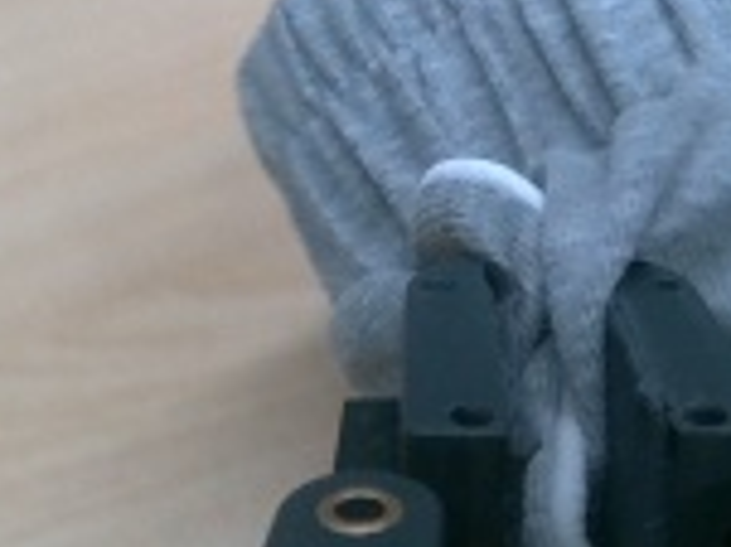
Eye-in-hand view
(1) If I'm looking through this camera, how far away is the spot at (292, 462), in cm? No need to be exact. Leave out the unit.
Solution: 18
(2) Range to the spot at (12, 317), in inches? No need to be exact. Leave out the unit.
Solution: 8
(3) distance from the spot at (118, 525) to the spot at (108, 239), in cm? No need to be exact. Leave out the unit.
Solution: 6
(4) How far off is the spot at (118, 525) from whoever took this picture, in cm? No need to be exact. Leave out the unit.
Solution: 17
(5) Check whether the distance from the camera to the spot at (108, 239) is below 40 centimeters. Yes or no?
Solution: yes
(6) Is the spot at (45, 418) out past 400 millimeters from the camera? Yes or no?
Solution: no
